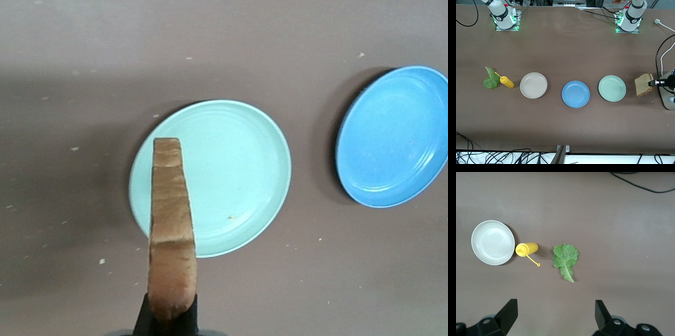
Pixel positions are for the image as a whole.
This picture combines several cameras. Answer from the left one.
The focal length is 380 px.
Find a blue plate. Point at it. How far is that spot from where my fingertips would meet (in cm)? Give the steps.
Where the fingertips would meet: pixel (169, 314), depth ≈ 16.4 cm
Blue plate: pixel (397, 137), depth ≈ 52.4 cm
Ahead = object depth - fingertip depth = 52.4 - 16.4 = 36.0 cm
Right of the fingertips ≈ 29.5 cm
Down from the fingertips ≈ -11.0 cm
Distance = √(ahead² + right² + down²) = √(36.0² + 29.5² + (-11.0)²) = 47.8 cm
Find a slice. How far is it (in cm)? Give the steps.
Position in the image: (172, 230)
Edge pixels: (150, 229), (192, 229)
Span in pixels = 192 - 150 = 42 px
Actual span ≈ 1.6 cm
Depth = focal length · actual span / span in pixels = 380 · 1.6 / 42 = 14.5 cm
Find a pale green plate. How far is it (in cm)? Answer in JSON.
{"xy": [215, 178], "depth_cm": 46.4}
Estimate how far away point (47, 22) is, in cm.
35.9
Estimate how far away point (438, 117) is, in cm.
53.1
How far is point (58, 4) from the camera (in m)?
0.36
